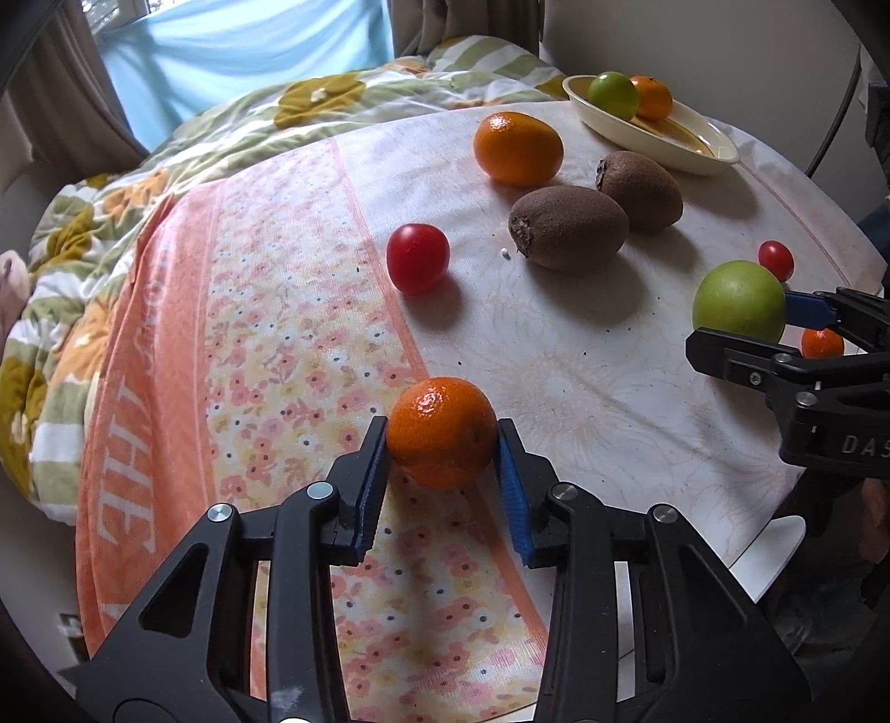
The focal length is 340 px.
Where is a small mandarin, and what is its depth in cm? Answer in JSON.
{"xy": [441, 431], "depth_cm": 9.5}
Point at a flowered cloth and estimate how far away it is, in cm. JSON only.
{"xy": [267, 345], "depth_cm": 15.0}
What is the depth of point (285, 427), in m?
0.129
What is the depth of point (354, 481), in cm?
7.9
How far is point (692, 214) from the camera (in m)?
0.195
